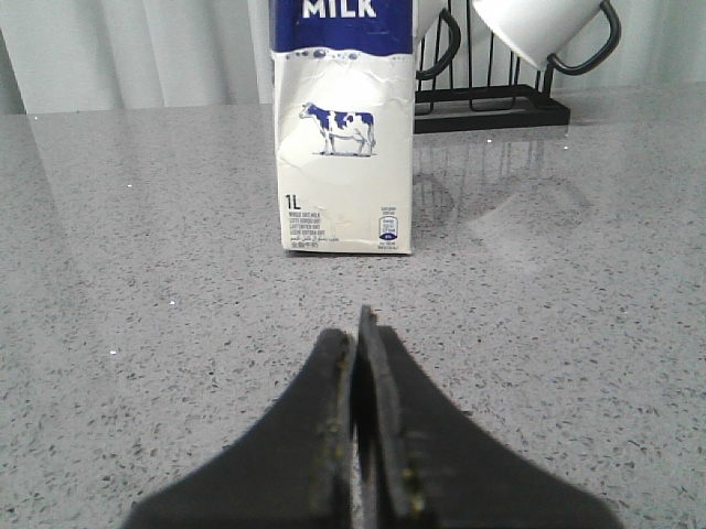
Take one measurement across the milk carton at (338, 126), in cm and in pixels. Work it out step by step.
True size ≈ 7.1 cm
Endpoints: (275, 126), (412, 126)
Apparent size = 412 - 275 = 137 px
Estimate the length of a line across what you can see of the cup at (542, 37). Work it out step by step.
True size ≈ 10.0 cm
Endpoints: (500, 37), (619, 37)
Apparent size = 619 - 500 = 119 px
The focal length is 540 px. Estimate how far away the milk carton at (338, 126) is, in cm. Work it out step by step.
Depth = focal length * true size / apparent size = 540 * 7.1 / 137 = 28.0 cm
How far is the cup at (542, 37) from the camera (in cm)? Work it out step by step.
Depth = focal length * true size / apparent size = 540 * 10.0 / 119 = 45.4 cm
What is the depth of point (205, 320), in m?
0.263
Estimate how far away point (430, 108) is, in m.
0.616
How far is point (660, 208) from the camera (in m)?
0.352
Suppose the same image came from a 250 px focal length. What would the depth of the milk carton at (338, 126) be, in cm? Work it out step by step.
Depth = focal length * true size / apparent size = 250 * 7.1 / 137 = 13.0 cm
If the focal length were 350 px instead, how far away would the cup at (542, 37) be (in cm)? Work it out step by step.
Depth = focal length * true size / apparent size = 350 * 10.0 / 119 = 29.4 cm
